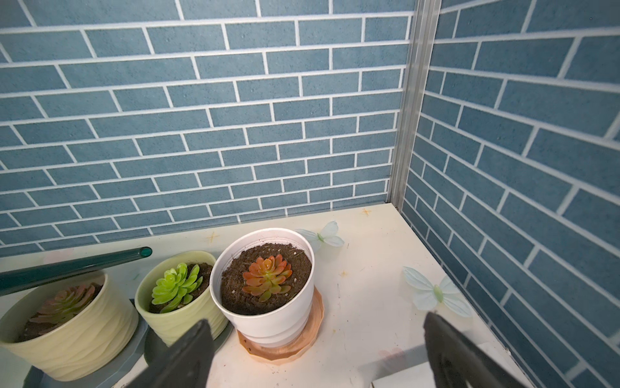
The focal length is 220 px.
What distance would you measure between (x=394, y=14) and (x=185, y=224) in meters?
0.63

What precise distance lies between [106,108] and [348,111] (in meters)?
0.47

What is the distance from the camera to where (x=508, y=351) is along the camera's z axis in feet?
1.11

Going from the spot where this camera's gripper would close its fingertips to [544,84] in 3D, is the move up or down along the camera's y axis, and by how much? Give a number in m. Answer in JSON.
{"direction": "up", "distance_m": 0.176}

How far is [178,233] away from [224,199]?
0.13 metres

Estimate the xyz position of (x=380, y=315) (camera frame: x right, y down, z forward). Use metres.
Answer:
(0.107, 0.169, 0.347)

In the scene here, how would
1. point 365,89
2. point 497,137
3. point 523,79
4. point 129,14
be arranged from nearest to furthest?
point 523,79 → point 497,137 → point 129,14 → point 365,89

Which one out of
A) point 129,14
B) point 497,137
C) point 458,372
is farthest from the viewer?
point 129,14

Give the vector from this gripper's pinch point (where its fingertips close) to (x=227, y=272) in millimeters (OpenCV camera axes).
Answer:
(-117, 39, 200)

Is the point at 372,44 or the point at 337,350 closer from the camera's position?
the point at 337,350

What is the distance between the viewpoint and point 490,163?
326mm

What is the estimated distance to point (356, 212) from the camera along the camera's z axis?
22.05 inches

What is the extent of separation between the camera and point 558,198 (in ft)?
0.81

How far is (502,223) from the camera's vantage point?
12.60 inches

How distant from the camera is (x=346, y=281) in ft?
1.31

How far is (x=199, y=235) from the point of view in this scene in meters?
0.52

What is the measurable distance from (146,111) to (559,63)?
23.91 inches

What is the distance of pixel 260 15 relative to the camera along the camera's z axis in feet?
1.22

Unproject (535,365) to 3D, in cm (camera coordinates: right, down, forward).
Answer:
(30.8, 21.2, 30.0)

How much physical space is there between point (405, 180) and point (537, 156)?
11.98 inches

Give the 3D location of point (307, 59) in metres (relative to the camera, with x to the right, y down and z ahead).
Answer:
(-0.011, -0.252, 0.417)

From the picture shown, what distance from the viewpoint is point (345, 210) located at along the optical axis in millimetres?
569

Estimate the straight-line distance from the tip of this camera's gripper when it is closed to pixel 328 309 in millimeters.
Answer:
289

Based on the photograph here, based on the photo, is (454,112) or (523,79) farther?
(454,112)

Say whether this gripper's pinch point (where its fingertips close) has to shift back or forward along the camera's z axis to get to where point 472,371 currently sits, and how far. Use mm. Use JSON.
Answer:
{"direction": "back", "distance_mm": 32}

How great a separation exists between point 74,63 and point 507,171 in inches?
27.18

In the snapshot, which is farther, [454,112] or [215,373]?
[454,112]
